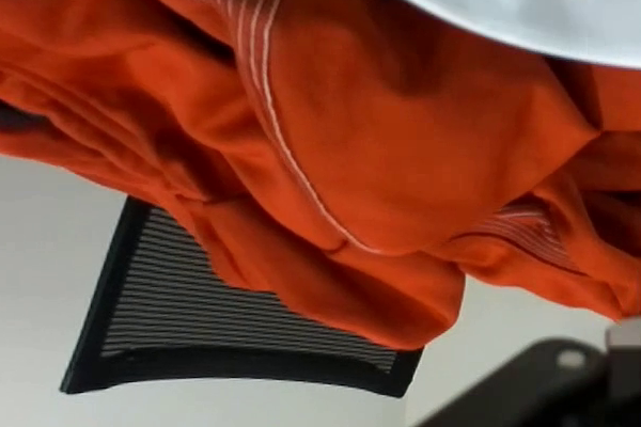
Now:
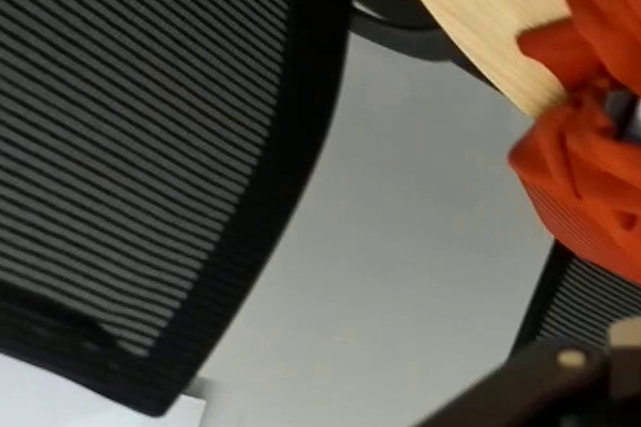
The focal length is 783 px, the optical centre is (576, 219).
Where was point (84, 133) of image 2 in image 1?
out of view
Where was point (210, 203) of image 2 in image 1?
out of view
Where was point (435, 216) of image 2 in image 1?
hidden
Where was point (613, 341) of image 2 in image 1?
on the gripper
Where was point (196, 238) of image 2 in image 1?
out of view
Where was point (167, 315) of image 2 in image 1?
out of view
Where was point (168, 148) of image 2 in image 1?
out of view
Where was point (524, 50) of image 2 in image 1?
out of view
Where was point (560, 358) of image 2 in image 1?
on the gripper
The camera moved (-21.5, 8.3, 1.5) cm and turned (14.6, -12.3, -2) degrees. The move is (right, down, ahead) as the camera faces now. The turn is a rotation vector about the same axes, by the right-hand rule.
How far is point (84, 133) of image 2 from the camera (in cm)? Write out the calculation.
In image 1: out of view, so can't triangulate
Depth ~ 46.0 cm
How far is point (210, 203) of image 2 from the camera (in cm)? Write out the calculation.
In image 1: out of view, so can't triangulate
Depth ~ 51.5 cm
